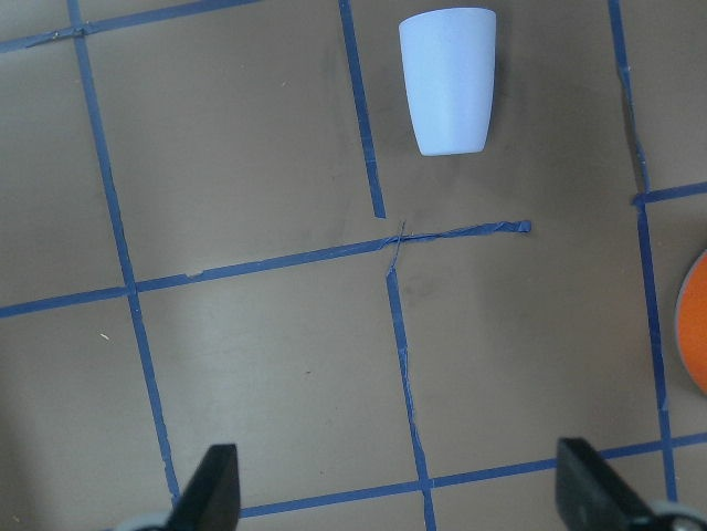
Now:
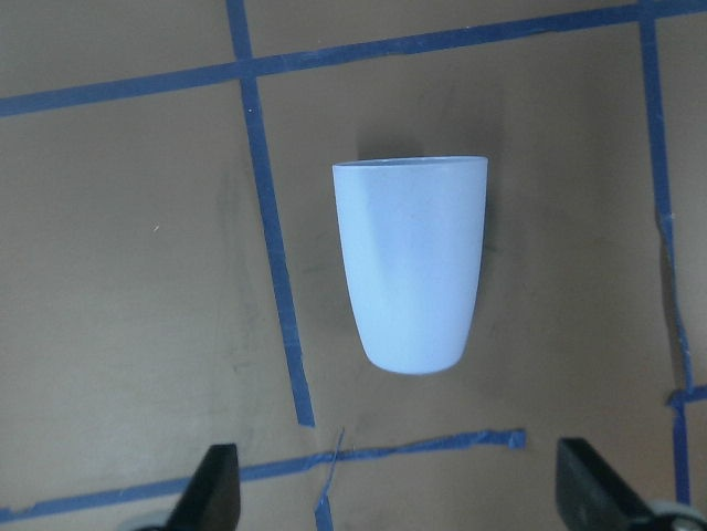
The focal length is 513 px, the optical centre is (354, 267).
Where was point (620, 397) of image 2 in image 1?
[597, 198]
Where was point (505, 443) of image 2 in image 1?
[516, 230]
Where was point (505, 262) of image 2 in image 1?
[513, 102]
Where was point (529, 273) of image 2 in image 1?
[530, 110]
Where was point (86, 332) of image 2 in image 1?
[239, 153]
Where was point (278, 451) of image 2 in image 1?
[362, 236]
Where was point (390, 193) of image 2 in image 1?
[435, 28]
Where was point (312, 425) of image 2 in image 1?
[384, 217]
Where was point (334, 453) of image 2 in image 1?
[398, 236]
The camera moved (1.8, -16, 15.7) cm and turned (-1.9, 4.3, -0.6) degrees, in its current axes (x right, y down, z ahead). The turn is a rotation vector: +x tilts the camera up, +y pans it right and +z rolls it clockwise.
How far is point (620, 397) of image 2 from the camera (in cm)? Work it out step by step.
Match in image 1: (597, 198)
Lens distortion: small
Without the rotation = (597, 198) rotated by (1.9, -4.3, 0.6) degrees = (553, 185)
Disparity in y = 185 - 397 = -212 px
Pixels from centre = 185 - 267 = -82 px
Depth = (focal length × move down - pixels from centre × move ahead) / disparity = (513 × (-16) - (-82) × 15.7) / (-212) = (-8208 - (-1287.4)) / (-212) = -6920.6 / (-212) = 32.6 cm
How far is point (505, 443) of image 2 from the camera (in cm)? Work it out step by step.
Match in image 1: (516, 230)
Lens distortion: small
Without the rotation = (516, 230) rotated by (1.9, -4.3, 0.6) degrees = (475, 215)
Disparity in y = 215 - 443 = -228 px
Pixels from centre = 215 - 267 = -52 px
Depth = (focal length × move down - pixels from centre × move ahead) / disparity = (513 × (-16) - (-52) × 15.7) / (-228) = (-8208 - (-816.4)) / (-228) = -7391.6 / (-228) = 32.4 cm
